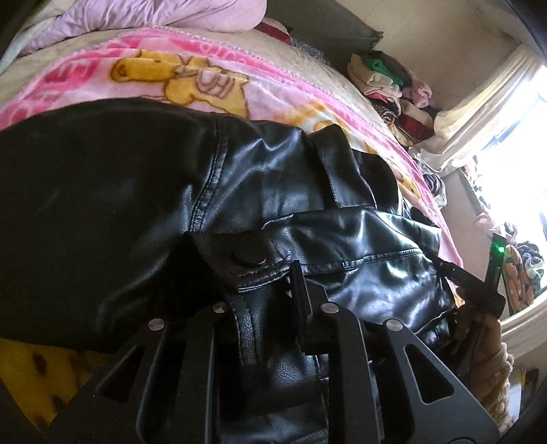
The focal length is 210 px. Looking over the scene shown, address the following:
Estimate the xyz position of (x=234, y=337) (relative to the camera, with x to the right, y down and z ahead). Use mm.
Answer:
(-15, 46, 70)

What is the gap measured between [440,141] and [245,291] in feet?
6.800

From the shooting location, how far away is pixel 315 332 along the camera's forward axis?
0.069m

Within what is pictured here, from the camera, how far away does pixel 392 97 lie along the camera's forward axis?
123.2 cm

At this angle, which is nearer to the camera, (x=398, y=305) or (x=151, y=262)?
(x=151, y=262)

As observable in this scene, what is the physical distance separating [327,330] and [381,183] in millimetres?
265

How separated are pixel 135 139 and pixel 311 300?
5.26 inches

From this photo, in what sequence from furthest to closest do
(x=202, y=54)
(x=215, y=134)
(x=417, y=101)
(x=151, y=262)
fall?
(x=417, y=101) > (x=202, y=54) > (x=215, y=134) > (x=151, y=262)

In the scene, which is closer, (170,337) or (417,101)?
(170,337)

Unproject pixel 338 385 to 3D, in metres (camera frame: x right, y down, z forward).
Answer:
(0.018, 0.046, 0.042)

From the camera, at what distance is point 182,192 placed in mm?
108

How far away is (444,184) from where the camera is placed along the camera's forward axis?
1450mm

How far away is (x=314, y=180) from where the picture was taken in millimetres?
201

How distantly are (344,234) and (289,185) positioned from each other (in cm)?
6.2

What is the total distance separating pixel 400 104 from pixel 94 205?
1.883 m

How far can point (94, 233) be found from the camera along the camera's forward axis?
69 mm

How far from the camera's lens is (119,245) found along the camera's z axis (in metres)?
0.075

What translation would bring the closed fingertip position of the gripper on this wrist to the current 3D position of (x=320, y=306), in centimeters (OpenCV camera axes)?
(2.0, 0.2, -5.1)

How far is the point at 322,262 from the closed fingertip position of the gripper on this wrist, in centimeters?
3.7

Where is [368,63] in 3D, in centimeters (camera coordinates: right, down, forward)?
(76.3, -124.0, 122.0)

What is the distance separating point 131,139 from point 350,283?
18.9cm

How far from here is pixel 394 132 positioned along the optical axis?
1.404m

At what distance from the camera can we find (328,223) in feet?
0.519

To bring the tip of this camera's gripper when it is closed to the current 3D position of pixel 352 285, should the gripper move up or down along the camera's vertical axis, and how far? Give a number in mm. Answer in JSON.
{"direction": "down", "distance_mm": 20}

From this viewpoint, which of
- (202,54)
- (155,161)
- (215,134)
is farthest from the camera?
(202,54)

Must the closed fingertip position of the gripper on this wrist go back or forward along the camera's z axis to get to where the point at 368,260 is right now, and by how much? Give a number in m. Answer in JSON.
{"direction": "forward", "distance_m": 0.042}

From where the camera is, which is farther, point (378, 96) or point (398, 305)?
point (378, 96)
